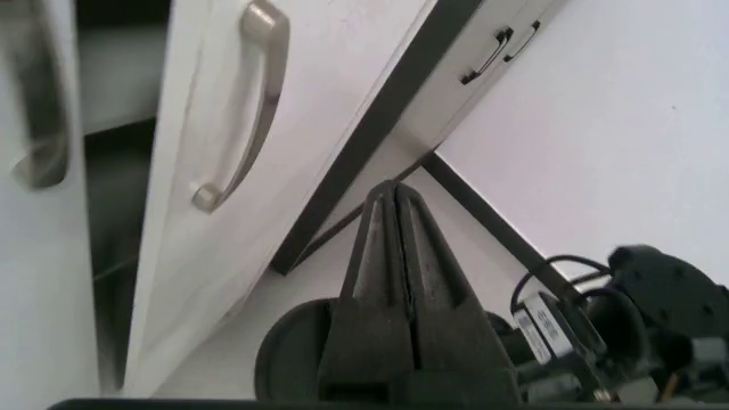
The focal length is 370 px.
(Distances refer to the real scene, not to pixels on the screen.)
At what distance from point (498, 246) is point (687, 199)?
55.9cm

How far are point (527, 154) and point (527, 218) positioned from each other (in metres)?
0.23

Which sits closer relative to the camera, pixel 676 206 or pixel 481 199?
pixel 676 206

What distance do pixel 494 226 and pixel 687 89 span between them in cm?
67.7

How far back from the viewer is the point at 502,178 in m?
1.32

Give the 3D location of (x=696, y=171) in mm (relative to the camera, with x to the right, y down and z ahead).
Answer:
(915, -103, 999)

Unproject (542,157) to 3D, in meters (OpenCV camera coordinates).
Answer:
(0.599, -0.171, 1.222)

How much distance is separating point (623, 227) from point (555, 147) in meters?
0.34

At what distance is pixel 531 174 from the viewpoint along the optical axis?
1266 mm

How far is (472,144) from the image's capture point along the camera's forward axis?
1329 millimetres

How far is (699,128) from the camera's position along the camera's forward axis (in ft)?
3.18

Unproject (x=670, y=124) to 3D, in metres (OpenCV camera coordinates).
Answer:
(0.853, -0.234, 1.011)

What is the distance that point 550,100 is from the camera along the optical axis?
113.5cm

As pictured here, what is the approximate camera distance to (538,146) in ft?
3.98

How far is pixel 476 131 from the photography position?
1.30 metres

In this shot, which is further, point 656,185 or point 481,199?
point 481,199

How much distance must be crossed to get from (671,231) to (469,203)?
0.61 metres

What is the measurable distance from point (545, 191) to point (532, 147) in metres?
0.16

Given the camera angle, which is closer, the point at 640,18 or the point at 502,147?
the point at 640,18

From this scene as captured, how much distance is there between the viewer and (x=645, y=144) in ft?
3.47

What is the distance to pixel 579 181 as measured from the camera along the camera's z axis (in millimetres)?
1194
